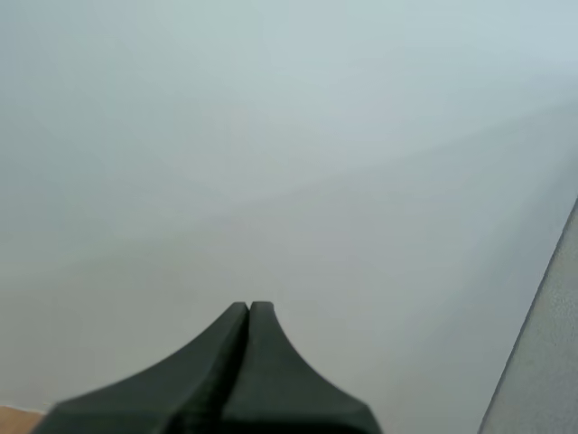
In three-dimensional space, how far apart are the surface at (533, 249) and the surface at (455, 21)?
29.5 cm.
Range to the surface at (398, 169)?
40.9 cm.
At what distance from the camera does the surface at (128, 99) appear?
36.7 cm.
